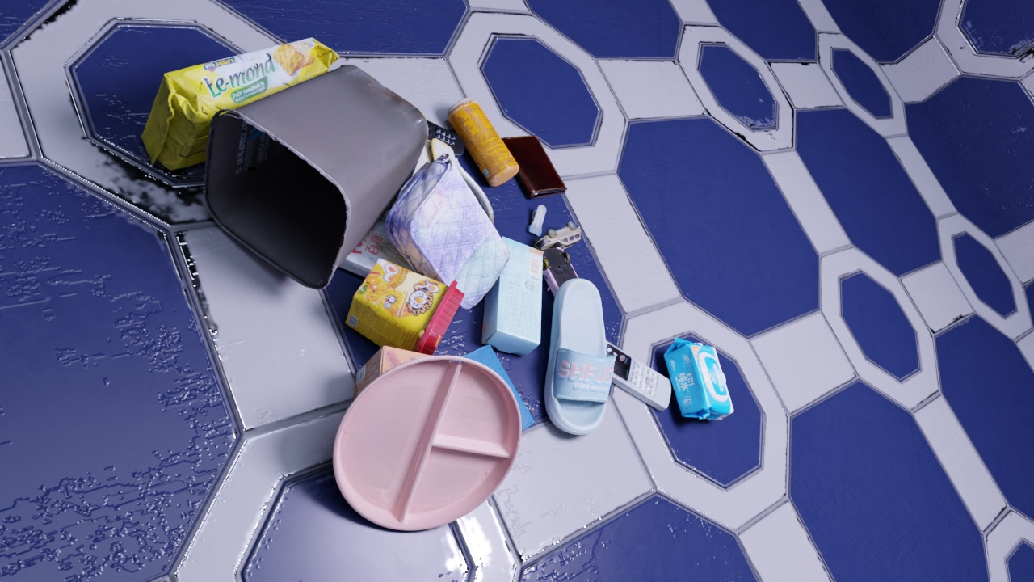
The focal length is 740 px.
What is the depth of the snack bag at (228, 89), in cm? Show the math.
Edge pixels: (151, 162), (317, 40)
Physical size ~ 26.8 cm
Size in pixels = sqrt((317 - 151)**2 + (162 - 40)**2) = 206 px
Depth = focal length * physical size / size in pixels = 740 * 26.8 / 206 = 96.3 cm
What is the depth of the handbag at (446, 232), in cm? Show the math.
Edge pixels: (409, 179), (485, 295)
Physical size ~ 19.4 cm
Size in pixels = sqrt((485 - 409)**2 + (295 - 179)**2) = 139 px
Depth = focal length * physical size / size in pixels = 740 * 19.4 / 139 = 103.3 cm
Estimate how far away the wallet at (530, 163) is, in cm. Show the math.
Edge pixels: (515, 137), (548, 194)
Physical size ~ 11.7 cm
Size in pixels = sqrt((548 - 515)**2 + (194 - 137)**2) = 66 px
Depth = focal length * physical size / size in pixels = 740 * 11.7 / 66 = 131.2 cm
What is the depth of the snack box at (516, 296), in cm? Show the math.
Edge pixels: (514, 240), (510, 354)
Physical size ~ 17.3 cm
Size in pixels = sqrt((514 - 510)**2 + (354 - 240)**2) = 114 px
Depth = focal length * physical size / size in pixels = 740 * 17.3 / 114 = 112.3 cm
